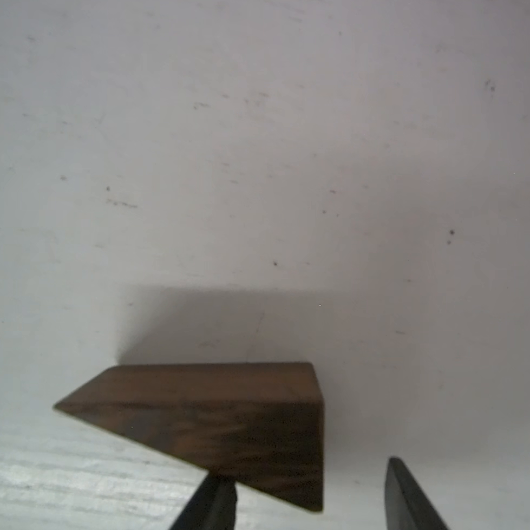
In tool terms, how much left/right and up/down until the tool tip points at the brown wedge near column 229, row 421?
A: left: 1.6 cm, down: 2.4 cm
B: left: 1.6 cm, up: 2.4 cm
Answer: B
